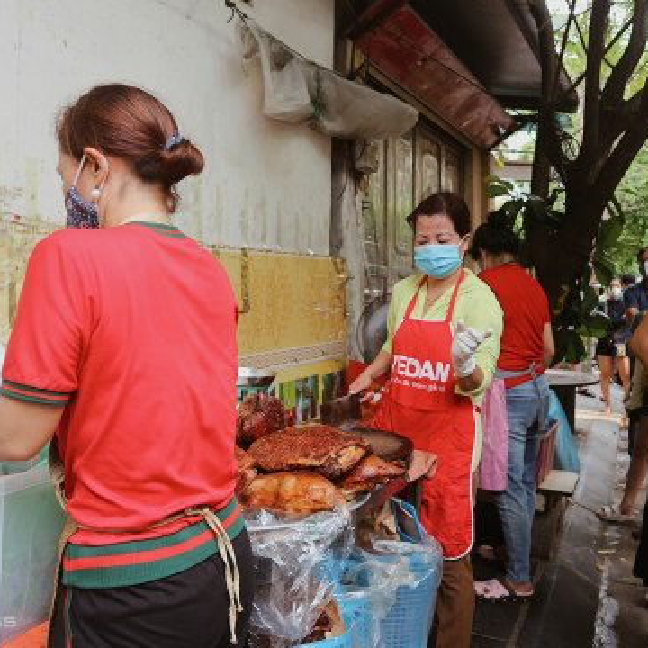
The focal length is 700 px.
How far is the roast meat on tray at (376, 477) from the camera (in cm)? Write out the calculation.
Endpoints: (342, 490), (404, 464)
Actual span ≈ 22.9 cm
Apparent span = √((404 − 342)² + (490 − 464)²) = 67 px
Depth = focal length × actual span / apparent span = 700 × 22.9 / 67 = 239.3 cm
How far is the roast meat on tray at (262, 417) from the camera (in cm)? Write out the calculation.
Endpoints: (248, 395), (248, 447)
Actual span ≈ 19.9 cm
Apparent span = 447 − 395 = 52 px
Depth = focal length × actual span / apparent span = 700 × 19.9 / 52 = 267.9 cm
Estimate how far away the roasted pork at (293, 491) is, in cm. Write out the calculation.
Endpoints: (241, 493), (342, 493)
Actual span ≈ 31.7 cm
Apparent span = 342 − 241 = 101 px
Depth = focal length × actual span / apparent span = 700 × 31.7 / 101 = 219.7 cm
